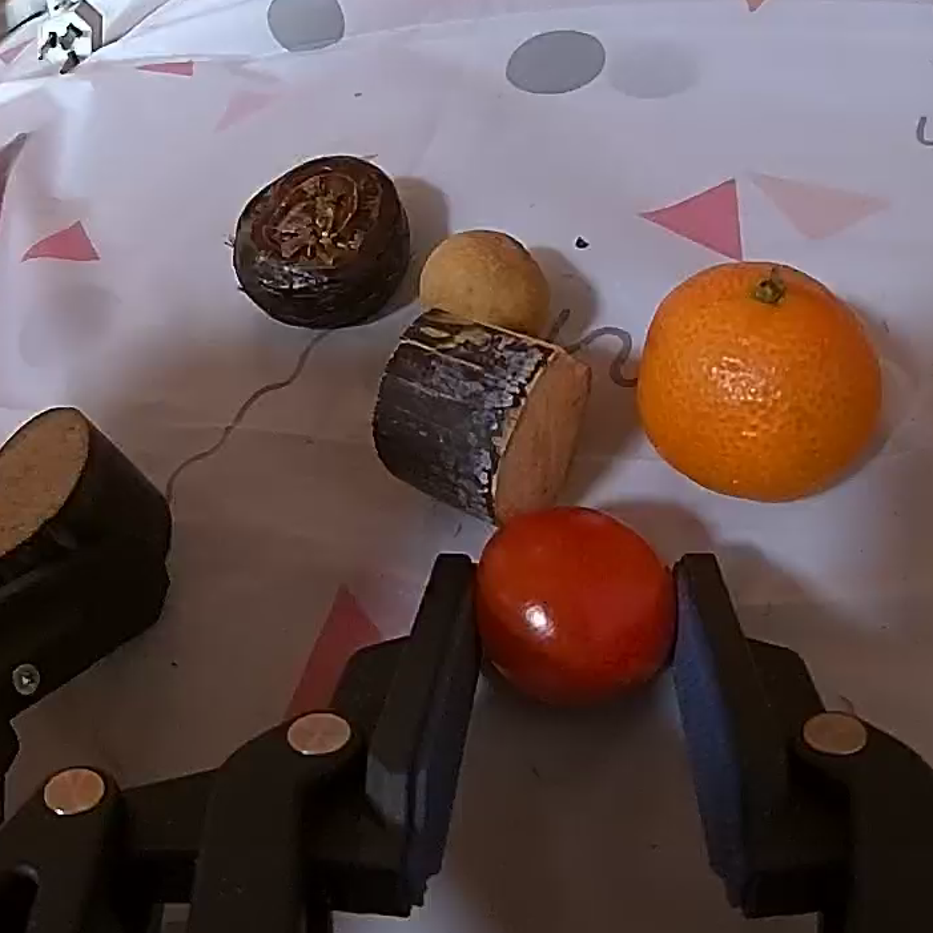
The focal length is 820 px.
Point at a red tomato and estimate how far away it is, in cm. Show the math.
Pixel: (575, 603)
Endpoints: (575, 506), (575, 707)
Span in the image = 707 - 506 = 201 px
Physical span ≈ 2.8 cm
Depth = focal length × physical span / span in the image = 820 × 2.8 / 201 = 11.4 cm
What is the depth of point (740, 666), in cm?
9.0
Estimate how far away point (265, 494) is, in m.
0.145
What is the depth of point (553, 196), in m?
0.198
